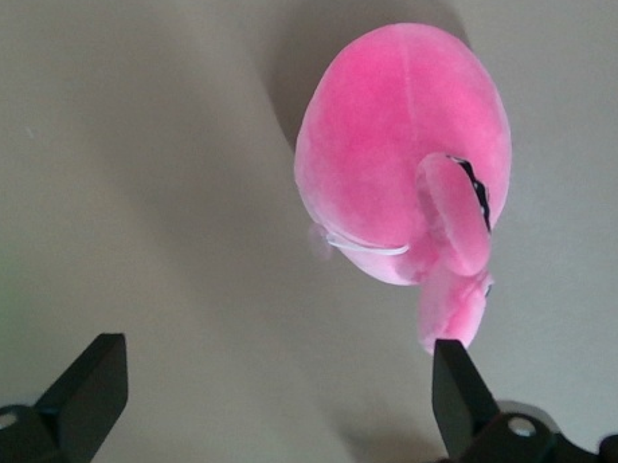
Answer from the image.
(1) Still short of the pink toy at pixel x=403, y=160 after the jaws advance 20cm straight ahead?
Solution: No.
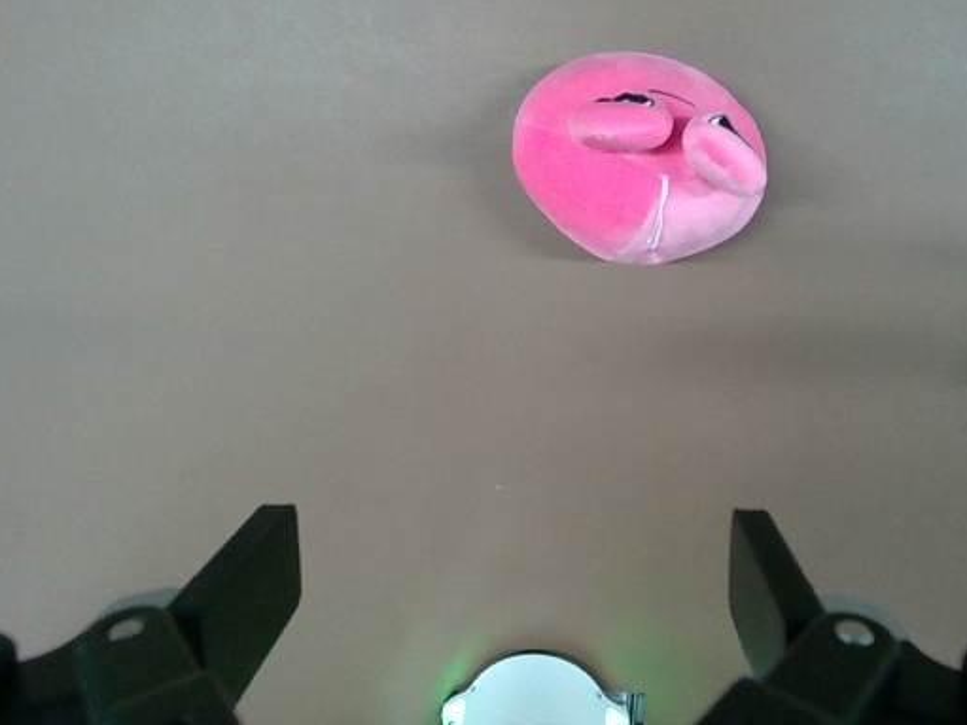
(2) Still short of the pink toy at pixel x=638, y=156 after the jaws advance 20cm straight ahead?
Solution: Yes.
